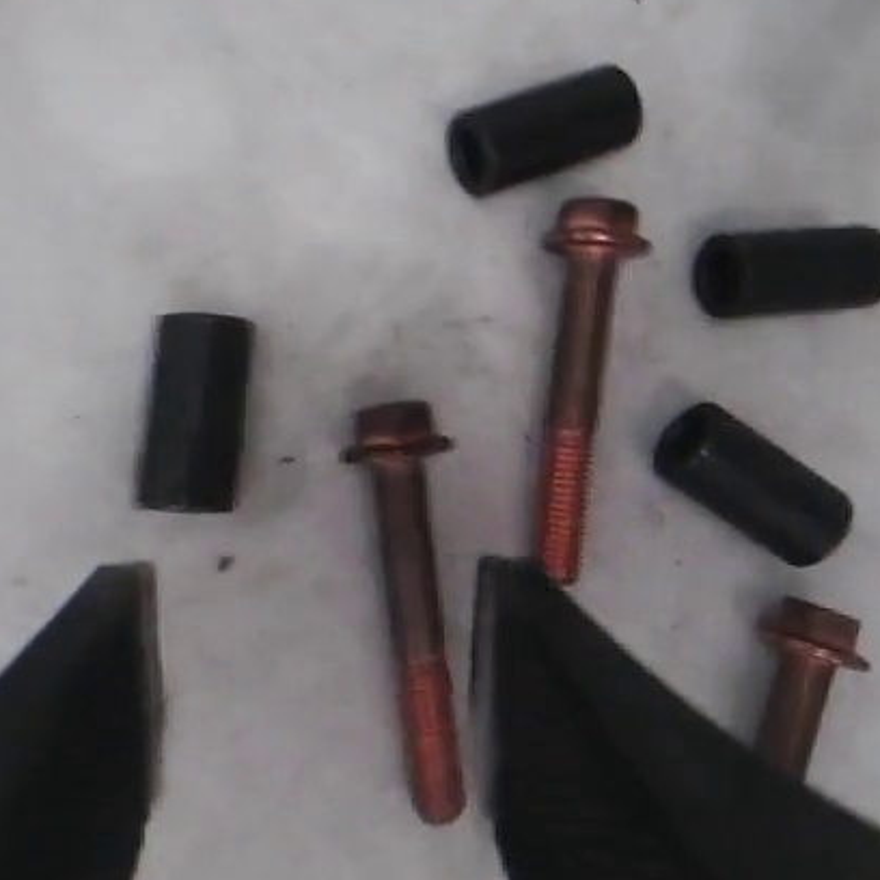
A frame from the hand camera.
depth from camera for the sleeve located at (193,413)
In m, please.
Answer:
Approximately 0.187 m
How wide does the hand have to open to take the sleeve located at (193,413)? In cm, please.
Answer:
Approximately 1.7 cm
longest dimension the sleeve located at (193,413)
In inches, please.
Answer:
Approximately 1.4 in
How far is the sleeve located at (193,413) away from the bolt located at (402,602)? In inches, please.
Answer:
Approximately 2.0 in
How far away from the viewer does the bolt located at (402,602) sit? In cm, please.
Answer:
Approximately 19.4 cm
